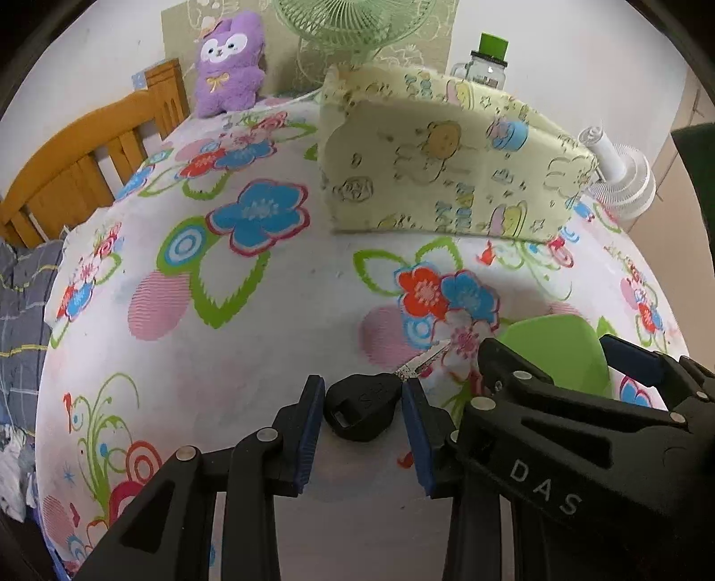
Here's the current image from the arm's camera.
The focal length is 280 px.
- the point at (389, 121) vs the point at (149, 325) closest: the point at (389, 121)
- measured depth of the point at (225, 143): 27 cm
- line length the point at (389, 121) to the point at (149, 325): 18 cm
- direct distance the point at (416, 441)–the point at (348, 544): 7 cm
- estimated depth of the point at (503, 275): 18 cm
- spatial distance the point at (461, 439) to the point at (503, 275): 15 cm
